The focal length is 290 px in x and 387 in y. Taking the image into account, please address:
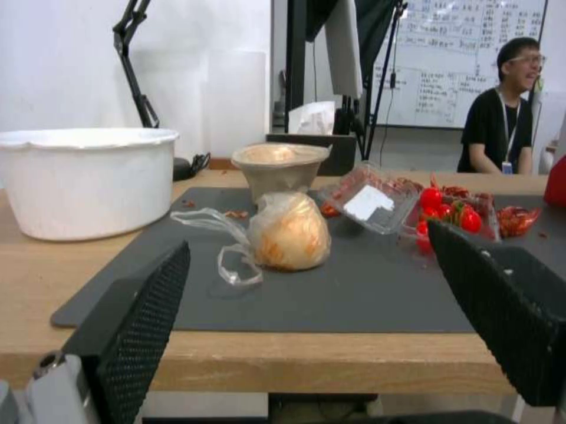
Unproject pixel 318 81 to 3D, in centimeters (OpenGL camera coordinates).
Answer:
(32.9, 91.0, -258.5)

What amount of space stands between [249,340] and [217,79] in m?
0.643

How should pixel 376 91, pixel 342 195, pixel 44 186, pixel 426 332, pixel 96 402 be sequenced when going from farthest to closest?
pixel 376 91 > pixel 342 195 > pixel 44 186 > pixel 426 332 > pixel 96 402

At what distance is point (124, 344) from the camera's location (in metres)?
0.072

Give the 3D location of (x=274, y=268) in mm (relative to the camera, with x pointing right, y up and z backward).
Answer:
(-8, -42, -302)

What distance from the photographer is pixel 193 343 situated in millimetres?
206

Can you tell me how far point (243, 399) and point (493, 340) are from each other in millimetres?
1090

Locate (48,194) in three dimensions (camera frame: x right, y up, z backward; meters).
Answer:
(-0.263, 0.019, -0.321)

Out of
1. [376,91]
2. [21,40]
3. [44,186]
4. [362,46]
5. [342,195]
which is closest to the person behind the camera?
[44,186]

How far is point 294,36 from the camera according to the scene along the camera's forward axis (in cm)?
89.3

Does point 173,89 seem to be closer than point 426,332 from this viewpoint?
No

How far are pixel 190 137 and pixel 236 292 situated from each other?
2.061ft

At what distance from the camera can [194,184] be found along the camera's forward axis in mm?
629

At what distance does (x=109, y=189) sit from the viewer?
1.120ft

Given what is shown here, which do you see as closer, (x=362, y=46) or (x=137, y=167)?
(x=137, y=167)

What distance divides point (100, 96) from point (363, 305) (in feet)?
2.728

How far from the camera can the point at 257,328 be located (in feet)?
0.723

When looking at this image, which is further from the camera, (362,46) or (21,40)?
(362,46)

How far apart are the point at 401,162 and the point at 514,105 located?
1.050 m

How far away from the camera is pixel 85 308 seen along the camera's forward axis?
0.774ft

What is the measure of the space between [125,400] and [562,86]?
359.3 centimetres

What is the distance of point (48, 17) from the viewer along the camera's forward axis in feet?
2.412

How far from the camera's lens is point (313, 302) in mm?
252
